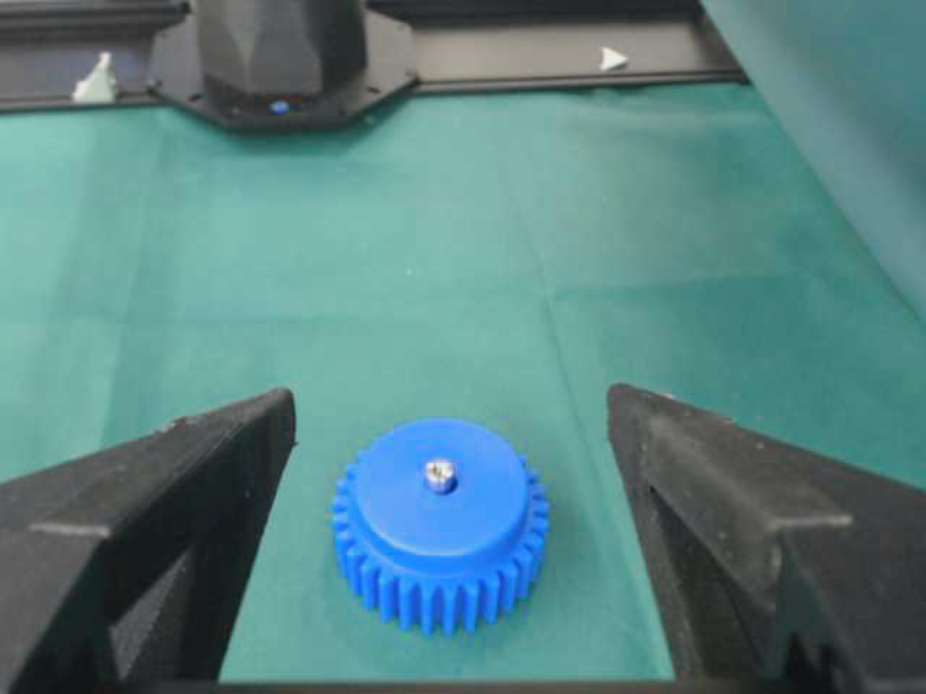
How wide do my fingers need to spread to hold the gear at (439,506) (inches)?

It measures about 3.4 in.

